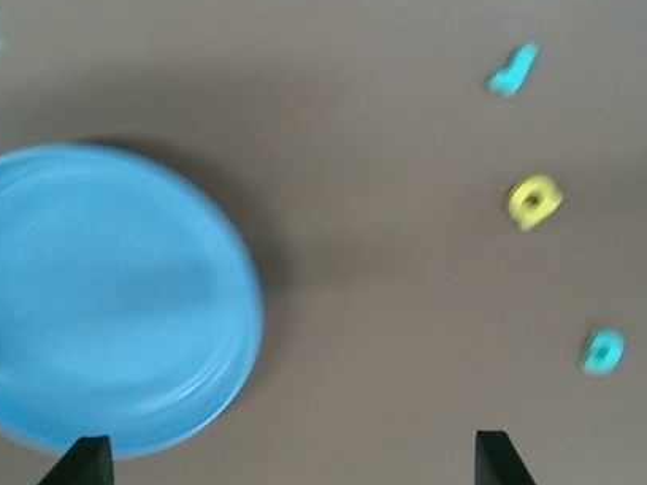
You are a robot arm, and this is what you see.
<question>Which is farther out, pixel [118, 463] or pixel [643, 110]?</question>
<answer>Pixel [118, 463]</answer>
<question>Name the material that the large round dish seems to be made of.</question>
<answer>Probably plastic</answer>
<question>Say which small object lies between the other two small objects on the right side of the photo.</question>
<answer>The yellow piece with a hole in it lies between the two turquoise pieces.</answer>
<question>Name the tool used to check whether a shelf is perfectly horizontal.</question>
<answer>A spirit level</answer>
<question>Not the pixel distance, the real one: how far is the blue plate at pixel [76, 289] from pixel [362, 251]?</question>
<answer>174 millimeters</answer>
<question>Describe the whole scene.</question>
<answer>A large blue plate sits at the left on a plain grey-brown surface, partly cut off by the edge of the photo. Three small pieces, two turquoise and one yellow, are spread out on the right. Two dark gripper tips show at the bottom edge.</answer>
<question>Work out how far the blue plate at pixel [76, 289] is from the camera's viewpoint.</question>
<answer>374 millimeters</answer>
